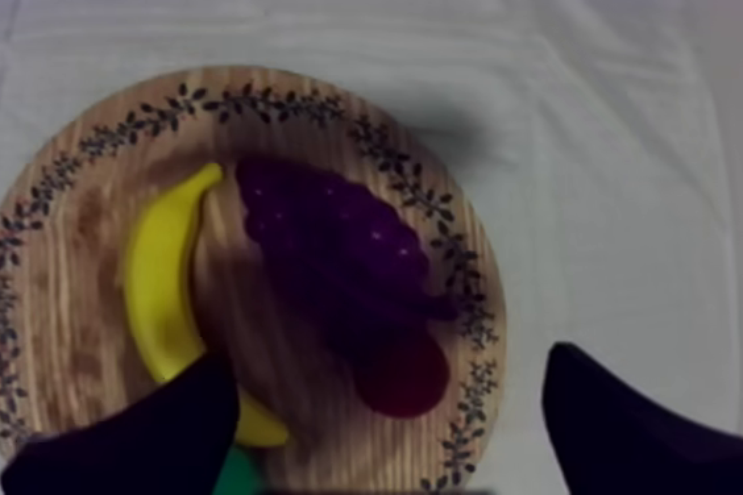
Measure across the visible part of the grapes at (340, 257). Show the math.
Physical size ~ 14.6 cm
Endpoints: (259, 157), (445, 386)
Apparent size = sqrt((445 - 259)**2 + (386 - 157)**2) = 295 px
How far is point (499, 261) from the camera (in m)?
0.295
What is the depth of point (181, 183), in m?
0.236
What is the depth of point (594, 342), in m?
0.312
